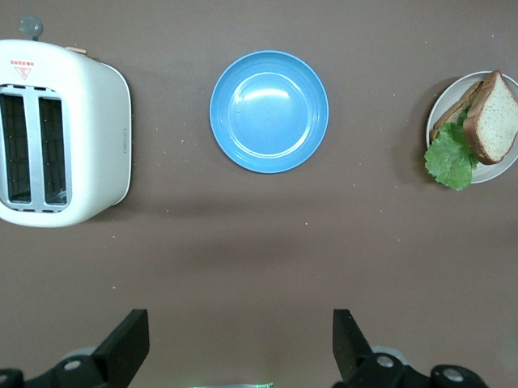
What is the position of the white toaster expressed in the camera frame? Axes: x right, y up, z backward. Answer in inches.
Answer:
(-9.0, 4.3, -14.3)
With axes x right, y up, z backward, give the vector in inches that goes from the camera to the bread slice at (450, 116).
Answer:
(13.1, 5.6, -21.6)
